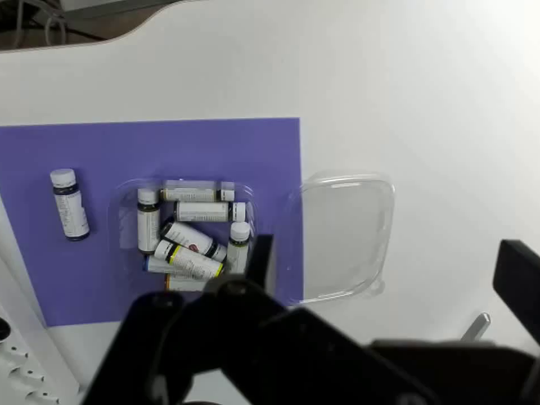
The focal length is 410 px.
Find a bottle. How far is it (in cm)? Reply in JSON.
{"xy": [67, 193], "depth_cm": 43.3}
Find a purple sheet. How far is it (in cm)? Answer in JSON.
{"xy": [242, 151], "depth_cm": 46.4}
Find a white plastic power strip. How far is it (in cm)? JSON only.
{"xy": [17, 373], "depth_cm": 53.3}
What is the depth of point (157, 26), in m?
0.397
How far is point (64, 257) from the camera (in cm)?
49.0
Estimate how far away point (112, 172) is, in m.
0.452
